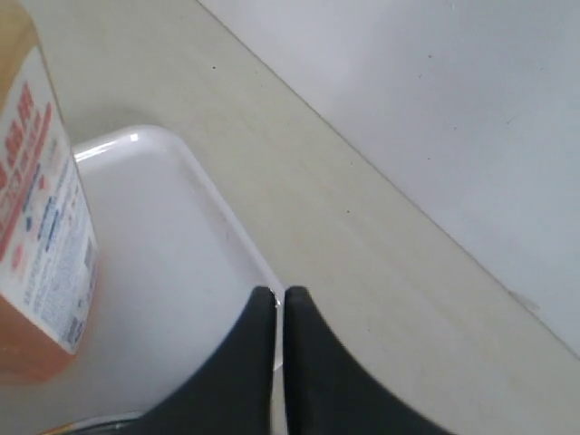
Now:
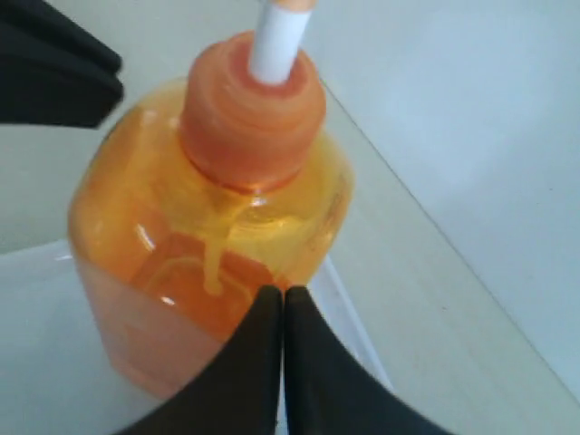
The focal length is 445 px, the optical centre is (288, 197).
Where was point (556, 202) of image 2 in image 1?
[432, 77]
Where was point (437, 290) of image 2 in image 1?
[335, 201]
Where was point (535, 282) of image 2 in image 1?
[430, 171]
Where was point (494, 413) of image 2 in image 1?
[406, 313]
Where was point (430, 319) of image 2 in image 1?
[329, 232]
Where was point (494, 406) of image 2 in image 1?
[405, 306]
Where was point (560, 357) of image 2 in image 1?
[469, 244]
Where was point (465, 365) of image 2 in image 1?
[371, 271]
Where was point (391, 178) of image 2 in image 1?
[274, 93]
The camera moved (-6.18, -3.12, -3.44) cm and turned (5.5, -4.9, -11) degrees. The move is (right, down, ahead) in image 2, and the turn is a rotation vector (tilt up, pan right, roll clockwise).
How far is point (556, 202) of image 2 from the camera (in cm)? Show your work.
Match in image 1: (432, 77)
Lens distortion: small
Corrected for the turn = (432, 77) rotated by (-5.5, 4.9, 11) degrees = (489, 152)
Shift in x = 489 - 556 = -67 px
Pixels from centre = 489 - 288 = 201 px
Depth = (focal length × move right - pixels from centre × move ahead) / shift = (445 × (-6.18) - 201 × (-3.44)) / (-67) = (-2750.1 - (-691.44)) / (-67) = -2058.66 / (-67) = 30.7 cm
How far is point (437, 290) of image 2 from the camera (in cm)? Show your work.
Match in image 1: (335, 201)
Lens distortion: small
Corrected for the turn = (335, 201) rotated by (-5.5, 4.9, 11) degrees = (368, 257)
Shift in x = 368 - 437 = -69 px
Pixels from centre = 368 - 288 = 80 px
Depth = (focal length × move right - pixels from centre × move ahead) / shift = (445 × (-6.18) - 80 × (-3.44)) / (-69) = (-2750.1 - (-275.2)) / (-69) = -2474.9 / (-69) = 35.9 cm
